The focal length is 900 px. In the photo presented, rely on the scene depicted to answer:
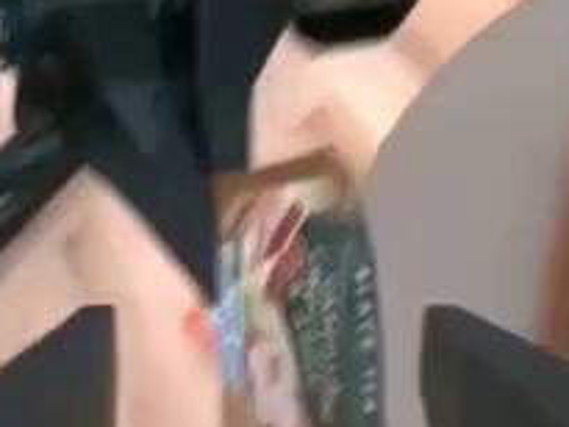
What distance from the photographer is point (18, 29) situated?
209 millimetres

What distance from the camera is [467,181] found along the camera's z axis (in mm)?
493

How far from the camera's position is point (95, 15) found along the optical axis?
20.4cm

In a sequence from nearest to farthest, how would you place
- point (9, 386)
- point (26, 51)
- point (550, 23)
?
point (9, 386) < point (26, 51) < point (550, 23)

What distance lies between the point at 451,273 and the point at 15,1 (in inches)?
12.54

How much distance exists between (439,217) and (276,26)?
286 mm

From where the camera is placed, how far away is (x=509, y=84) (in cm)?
50.2

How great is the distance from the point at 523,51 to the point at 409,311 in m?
0.156

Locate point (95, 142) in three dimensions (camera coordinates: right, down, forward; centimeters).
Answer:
(-4.9, -1.8, 22.9)

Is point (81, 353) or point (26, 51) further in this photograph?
point (26, 51)

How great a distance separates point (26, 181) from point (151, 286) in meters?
0.154

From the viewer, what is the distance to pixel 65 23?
203 mm

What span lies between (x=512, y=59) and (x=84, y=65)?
34.7 centimetres

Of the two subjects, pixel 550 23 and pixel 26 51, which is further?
pixel 550 23

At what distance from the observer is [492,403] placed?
0.293 ft

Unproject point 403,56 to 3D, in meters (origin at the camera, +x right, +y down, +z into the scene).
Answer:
(0.070, -0.095, 0.552)

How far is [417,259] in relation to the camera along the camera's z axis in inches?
19.33

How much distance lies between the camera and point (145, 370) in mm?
571

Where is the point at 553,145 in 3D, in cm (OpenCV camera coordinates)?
(13.5, -3.5, 47.3)

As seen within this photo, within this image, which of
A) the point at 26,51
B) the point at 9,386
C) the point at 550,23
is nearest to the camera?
the point at 9,386

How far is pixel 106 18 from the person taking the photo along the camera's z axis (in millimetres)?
205
